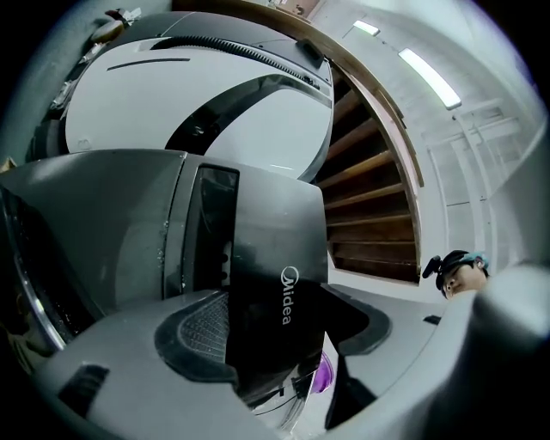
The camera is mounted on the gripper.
I'd like the distance from the camera to the detergent drawer at x=276, y=284. Round it.
=> about 0.10m
How far away from the viewer does point x=267, y=159 sit? Round it.
=> about 0.33m
Estimate the distance between the camera and point x=157, y=256. Round it.
=> about 0.08m
depth from camera for point x=357, y=250
Round it.
=> about 1.49m
